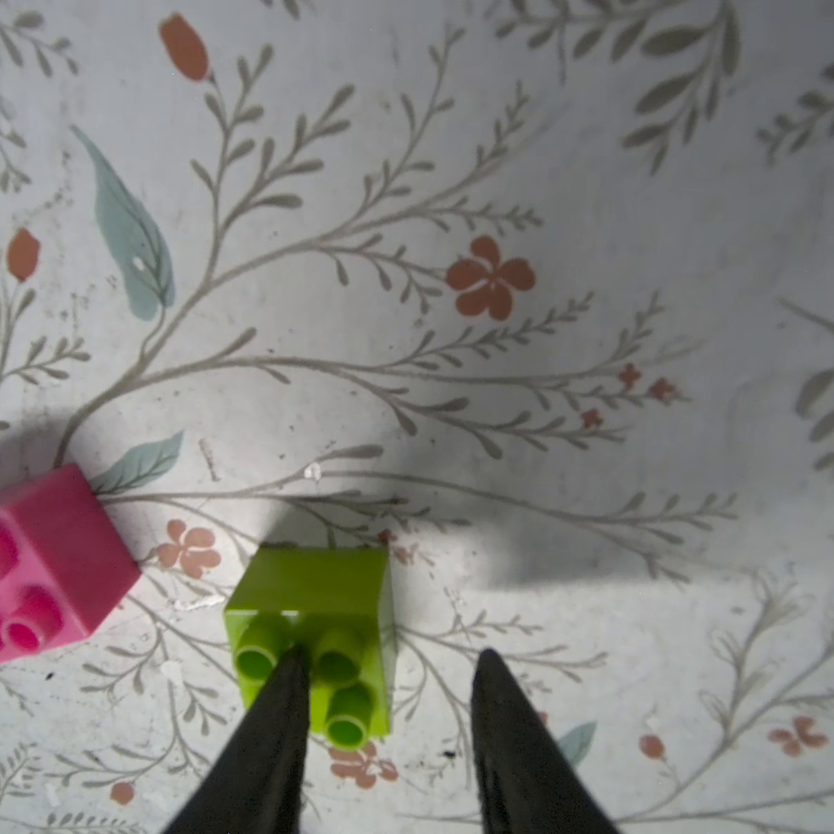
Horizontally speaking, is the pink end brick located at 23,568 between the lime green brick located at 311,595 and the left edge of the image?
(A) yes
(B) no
(A) yes
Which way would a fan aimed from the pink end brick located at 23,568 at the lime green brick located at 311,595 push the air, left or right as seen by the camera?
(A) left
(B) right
(B) right
